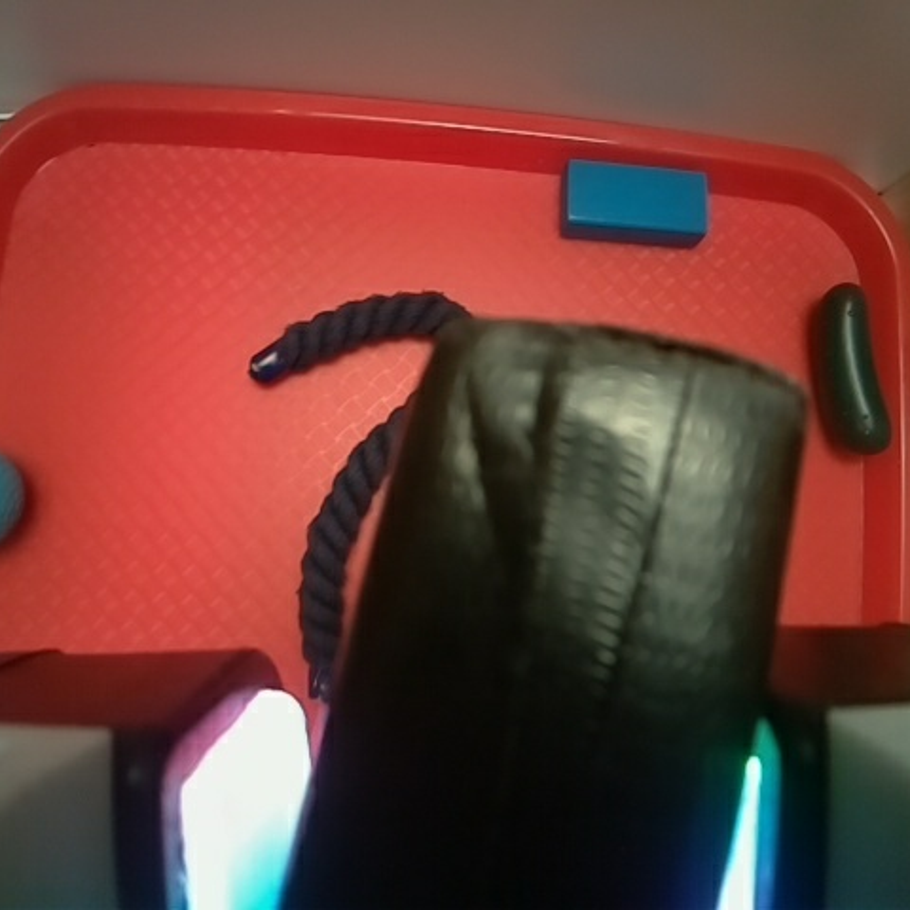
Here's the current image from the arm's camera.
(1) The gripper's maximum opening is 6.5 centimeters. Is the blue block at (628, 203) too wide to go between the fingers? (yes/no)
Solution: no
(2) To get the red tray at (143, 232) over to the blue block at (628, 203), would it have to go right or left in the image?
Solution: right
